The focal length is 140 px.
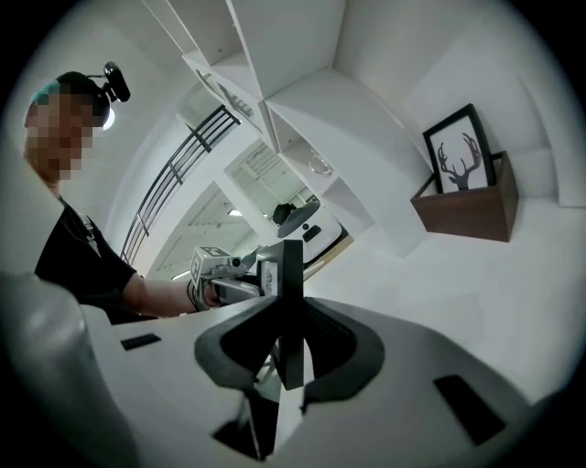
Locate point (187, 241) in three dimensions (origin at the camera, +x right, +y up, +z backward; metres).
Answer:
(-2.499, -0.240, -2.776)

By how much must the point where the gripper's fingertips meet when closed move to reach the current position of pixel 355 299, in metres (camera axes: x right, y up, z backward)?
(0.150, -0.105, -0.181)

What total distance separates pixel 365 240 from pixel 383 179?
0.279 meters

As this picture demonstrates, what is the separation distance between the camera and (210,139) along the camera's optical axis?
6.826 feet

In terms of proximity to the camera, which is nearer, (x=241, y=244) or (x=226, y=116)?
(x=226, y=116)

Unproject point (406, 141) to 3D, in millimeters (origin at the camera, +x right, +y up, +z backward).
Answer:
(280, 224, -249)

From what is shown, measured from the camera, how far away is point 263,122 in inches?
13.62

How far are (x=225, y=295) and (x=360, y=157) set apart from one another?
362mm

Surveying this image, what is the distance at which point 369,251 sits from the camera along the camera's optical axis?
1.344 feet

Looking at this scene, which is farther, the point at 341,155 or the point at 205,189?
the point at 205,189

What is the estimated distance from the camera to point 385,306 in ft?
0.693

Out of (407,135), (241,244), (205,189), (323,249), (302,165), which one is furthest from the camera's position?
(241,244)

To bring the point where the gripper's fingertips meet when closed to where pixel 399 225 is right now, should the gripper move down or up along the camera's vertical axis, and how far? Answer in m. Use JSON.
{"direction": "up", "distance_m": 0.067}

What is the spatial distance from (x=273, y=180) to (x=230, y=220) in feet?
5.599

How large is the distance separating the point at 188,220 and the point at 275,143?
2620 millimetres

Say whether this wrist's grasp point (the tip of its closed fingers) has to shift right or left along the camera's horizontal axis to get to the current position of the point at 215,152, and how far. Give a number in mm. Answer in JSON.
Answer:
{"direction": "left", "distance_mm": 1260}

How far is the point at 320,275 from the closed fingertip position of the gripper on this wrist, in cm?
46.4

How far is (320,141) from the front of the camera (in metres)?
0.261

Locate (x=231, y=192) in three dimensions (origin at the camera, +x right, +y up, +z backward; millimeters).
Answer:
(-933, 584, -1917)

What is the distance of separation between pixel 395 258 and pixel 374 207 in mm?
146

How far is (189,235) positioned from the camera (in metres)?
2.759

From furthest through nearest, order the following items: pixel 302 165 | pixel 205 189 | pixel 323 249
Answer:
pixel 205 189, pixel 323 249, pixel 302 165

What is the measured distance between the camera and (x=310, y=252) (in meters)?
1.121

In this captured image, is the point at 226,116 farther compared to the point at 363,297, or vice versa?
the point at 226,116

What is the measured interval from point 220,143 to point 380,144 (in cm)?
246.9

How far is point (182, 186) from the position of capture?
6.391 feet

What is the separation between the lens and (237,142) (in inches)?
73.44
